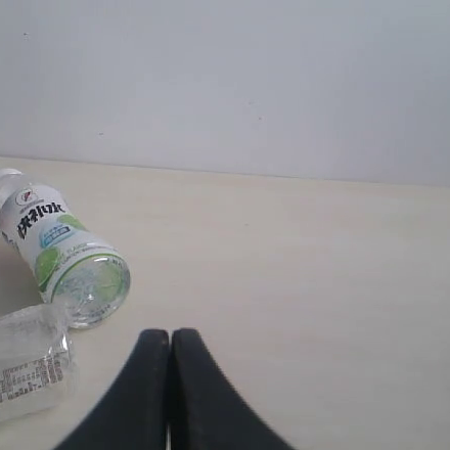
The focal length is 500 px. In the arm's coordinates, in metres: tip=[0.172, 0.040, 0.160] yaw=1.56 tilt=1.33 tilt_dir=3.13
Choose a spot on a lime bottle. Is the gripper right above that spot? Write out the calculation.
Lime bottle: at (61, 251)
Spot straight below the gripper: below the image
Offset right in the image ≈ -0.072 m
Offset up in the image ≈ 0.228 m
Image right, in the arm's axes = (cos(yaw), sin(yaw)) = (cos(1.56), sin(1.56)) = (0.011, 1.000)
Image up, in the arm's axes = (-sin(yaw), cos(yaw)) = (-1.000, 0.011)
Move = offset right × image right + offset up × image up = -0.072 × (0.011, 1.000) + 0.228 × (-1.000, 0.011) = (-0.229, -0.069) m
New position = tip + move = (0.172, 0.040) + (-0.229, -0.069) = (-0.057, -0.029) m
Distance to move = √((-0.229)² + (-0.069)²) = 0.239 m
Lined up (within 0.02 m)? 0.239 ≥ 0.02, so no
